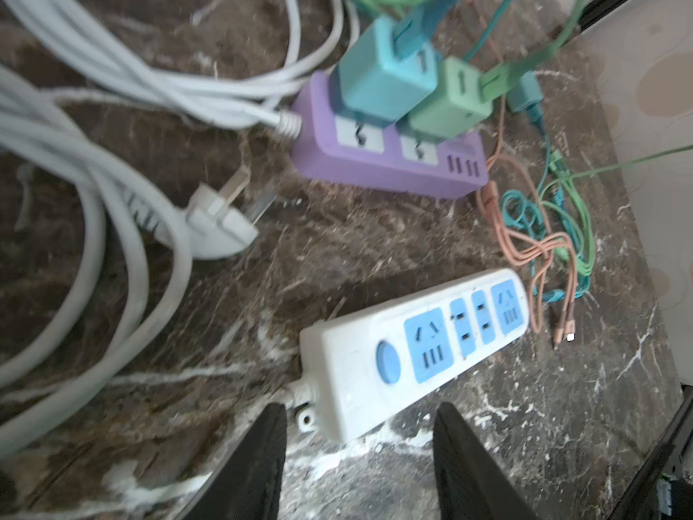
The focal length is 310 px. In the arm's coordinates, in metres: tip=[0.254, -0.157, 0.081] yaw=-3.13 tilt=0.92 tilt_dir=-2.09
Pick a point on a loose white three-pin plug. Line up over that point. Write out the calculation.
Loose white three-pin plug: pixel (218, 229)
Going straight down, the gripper lands at: (272, 393)
Gap right in the image ≈ -0.038 m
Gap up in the image ≈ 0.066 m
Image right, in the arm's axes = (cos(yaw), sin(yaw)) = (cos(-3.13), sin(-3.13)) = (-1.000, -0.012)
Image up, in the arm's axes = (-sin(yaw), cos(yaw)) = (0.012, -1.000)
Move = gap right × image right + gap up × image up = -0.038 × (-1.000, -0.012) + 0.066 × (0.012, -1.000) = (0.039, -0.066) m
Goal = tip + move = (0.254, -0.157) + (0.039, -0.066) = (0.293, -0.223) m
Distance to move = √(0.039² + (-0.066)²) = 0.077 m
Lined up already (within 0.02 m)? 0.077 ≥ 0.02, so no
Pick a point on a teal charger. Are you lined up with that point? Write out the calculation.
Teal charger: pixel (384, 78)
Going straight down, the gripper lands at: (272, 393)
Gap right in the image ≈ 0.019 m
Gap up in the image ≈ 0.135 m
Image right, in the arm's axes = (cos(yaw), sin(yaw)) = (cos(-3.13), sin(-3.13)) = (-1.000, -0.012)
Image up, in the arm's axes = (-sin(yaw), cos(yaw)) = (0.012, -1.000)
Move = gap right × image right + gap up × image up = 0.019 × (-1.000, -0.012) + 0.135 × (0.012, -1.000) = (-0.017, -0.135) m
Goal = tip + move = (0.254, -0.157) + (-0.017, -0.135) = (0.237, -0.292) m
Distance to move = √((-0.017)² + (-0.135)²) = 0.136 m
Lined up (within 0.02 m)? 0.136 ≥ 0.02, so no
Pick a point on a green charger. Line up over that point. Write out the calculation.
Green charger: pixel (450, 102)
Going straight down, the gripper lands at: (272, 393)
Gap right in the image ≈ 0.063 m
Gap up in the image ≈ 0.141 m
Image right, in the arm's axes = (cos(yaw), sin(yaw)) = (cos(-3.13), sin(-3.13)) = (-1.000, -0.012)
Image up, in the arm's axes = (-sin(yaw), cos(yaw)) = (0.012, -1.000)
Move = gap right × image right + gap up × image up = 0.063 × (-1.000, -0.012) + 0.141 × (0.012, -1.000) = (-0.061, -0.142) m
Goal = tip + move = (0.254, -0.157) + (-0.061, -0.142) = (0.193, -0.299) m
Distance to move = √((-0.061)² + (-0.142)²) = 0.155 m
Lined up already (within 0.02 m)? 0.155 ≥ 0.02, so no
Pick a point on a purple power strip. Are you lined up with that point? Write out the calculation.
Purple power strip: pixel (380, 168)
Going straight down, the gripper lands at: (272, 393)
Gap right in the image ≈ 0.048 m
Gap up in the image ≈ 0.120 m
Image right, in the arm's axes = (cos(yaw), sin(yaw)) = (cos(-3.13), sin(-3.13)) = (-1.000, -0.012)
Image up, in the arm's axes = (-sin(yaw), cos(yaw)) = (0.012, -1.000)
Move = gap right × image right + gap up × image up = 0.048 × (-1.000, -0.012) + 0.120 × (0.012, -1.000) = (-0.047, -0.121) m
Goal = tip + move = (0.254, -0.157) + (-0.047, -0.121) = (0.207, -0.278) m
Distance to move = √((-0.047)² + (-0.121)²) = 0.130 m
Lined up (within 0.02 m)? 0.130 ≥ 0.02, so no
